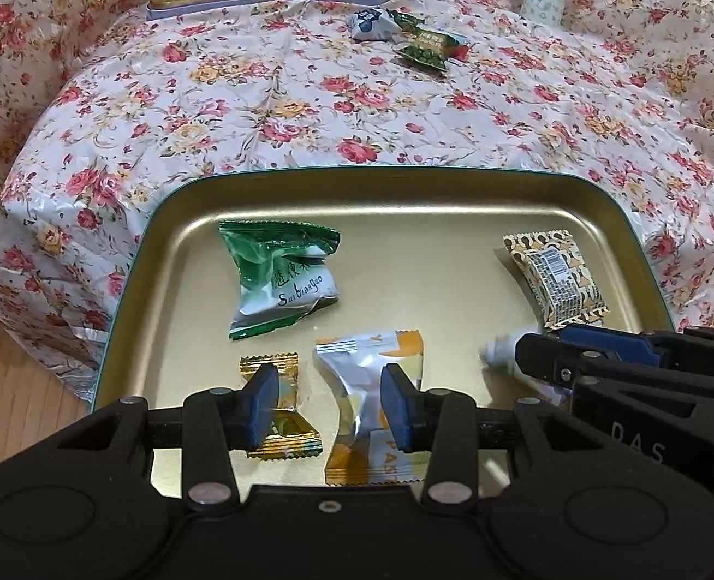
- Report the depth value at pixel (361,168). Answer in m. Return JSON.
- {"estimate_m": 0.25}
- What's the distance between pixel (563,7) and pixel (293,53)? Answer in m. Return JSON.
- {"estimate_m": 0.43}
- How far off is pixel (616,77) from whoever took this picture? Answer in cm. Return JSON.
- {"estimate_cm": 40}
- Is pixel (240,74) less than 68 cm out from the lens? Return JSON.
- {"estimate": true}
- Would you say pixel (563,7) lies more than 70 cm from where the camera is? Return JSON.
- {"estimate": false}
